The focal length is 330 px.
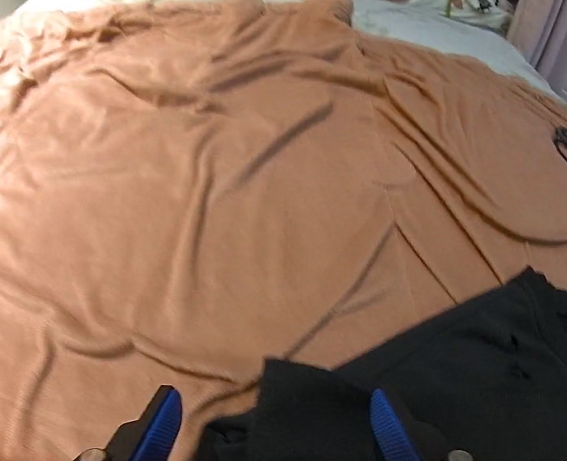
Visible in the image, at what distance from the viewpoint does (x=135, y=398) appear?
133mm

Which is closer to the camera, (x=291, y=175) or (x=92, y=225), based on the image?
(x=92, y=225)

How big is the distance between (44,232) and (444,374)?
10.93 inches

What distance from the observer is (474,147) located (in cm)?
29.8

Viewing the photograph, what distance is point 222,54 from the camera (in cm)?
34.8

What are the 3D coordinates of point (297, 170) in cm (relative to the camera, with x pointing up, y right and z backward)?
(4.6, 1.0, -25.0)

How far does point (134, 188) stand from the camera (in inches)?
9.00

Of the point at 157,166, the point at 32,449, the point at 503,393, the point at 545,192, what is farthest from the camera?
the point at 545,192

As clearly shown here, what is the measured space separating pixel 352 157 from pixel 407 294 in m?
0.13

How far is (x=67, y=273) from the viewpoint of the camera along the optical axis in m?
0.18

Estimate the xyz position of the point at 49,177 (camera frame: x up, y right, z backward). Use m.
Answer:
(0.057, -0.201, -0.234)

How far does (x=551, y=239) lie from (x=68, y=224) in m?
0.41

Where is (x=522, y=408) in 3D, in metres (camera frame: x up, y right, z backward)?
(-0.094, 0.144, -0.135)

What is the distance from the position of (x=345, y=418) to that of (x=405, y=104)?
299 millimetres

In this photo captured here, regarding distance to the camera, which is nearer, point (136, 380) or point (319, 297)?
point (136, 380)

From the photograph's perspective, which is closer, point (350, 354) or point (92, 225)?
point (350, 354)

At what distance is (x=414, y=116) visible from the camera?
0.991 ft

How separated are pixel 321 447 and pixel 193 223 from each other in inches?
6.03

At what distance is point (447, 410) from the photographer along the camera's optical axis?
5.37 inches

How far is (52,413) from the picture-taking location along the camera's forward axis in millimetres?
119

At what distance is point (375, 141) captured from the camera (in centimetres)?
28.3

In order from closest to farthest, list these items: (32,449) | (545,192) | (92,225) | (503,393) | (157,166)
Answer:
(32,449) → (503,393) → (92,225) → (157,166) → (545,192)

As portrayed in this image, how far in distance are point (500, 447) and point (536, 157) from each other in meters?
0.35
